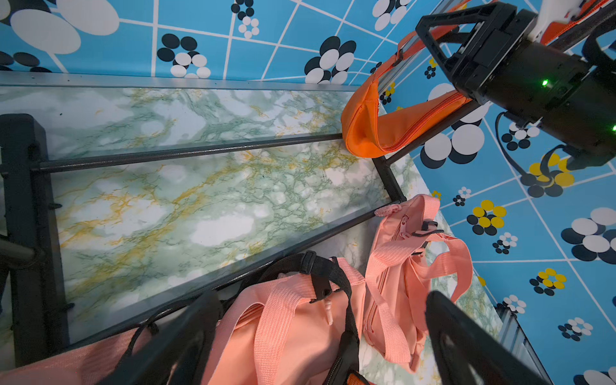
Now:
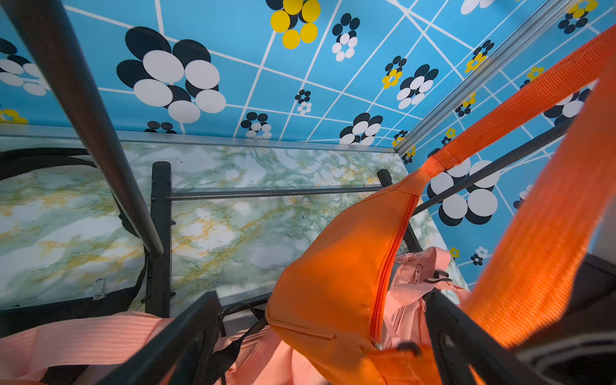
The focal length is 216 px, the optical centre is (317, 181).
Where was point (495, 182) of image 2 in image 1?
[483, 115]
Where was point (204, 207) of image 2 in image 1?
[110, 177]
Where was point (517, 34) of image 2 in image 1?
out of view
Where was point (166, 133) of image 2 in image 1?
[31, 72]
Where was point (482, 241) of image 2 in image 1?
[465, 181]
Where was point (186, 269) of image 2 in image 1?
[90, 268]
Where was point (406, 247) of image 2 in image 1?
[388, 197]
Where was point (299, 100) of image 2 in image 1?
[239, 14]
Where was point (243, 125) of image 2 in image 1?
[162, 57]
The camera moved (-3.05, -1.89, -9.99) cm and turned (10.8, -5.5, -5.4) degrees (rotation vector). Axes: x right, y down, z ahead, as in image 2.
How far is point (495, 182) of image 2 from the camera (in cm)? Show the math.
Same point in image 1: (483, 115)
Lens distortion: small
Corrected for the turn = (483, 115) rotated by (-10.8, 5.5, 5.4) degrees = (516, 171)
Disparity in x = 516 - 495 = 21 px
Pixels from centre = 516 - 317 = 199 px
Depth = (focal length * move right - pixels from centre * move ahead) / disparity = (216 * (-3.05) - 199 * (-9.99)) / 21 = (-658.8 - (-1988.01)) / 21 = 1329.21 / 21 = 63.3 cm
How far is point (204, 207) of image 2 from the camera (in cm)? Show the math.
Same point in image 1: (110, 177)
Lens distortion: small
Corrected for the turn = (110, 177) rotated by (-10.8, 5.5, 5.4) degrees = (145, 199)
Disparity in x = 145 - 204 = -59 px
Pixels from centre = 145 - 317 = -172 px
Depth = (focal length * move right - pixels from centre * move ahead) / disparity = (216 * (-3.05) - (-172) * (-9.99)) / (-59) = (-658.8 - 1718.28) / (-59) = -2377.08 / (-59) = 40.3 cm
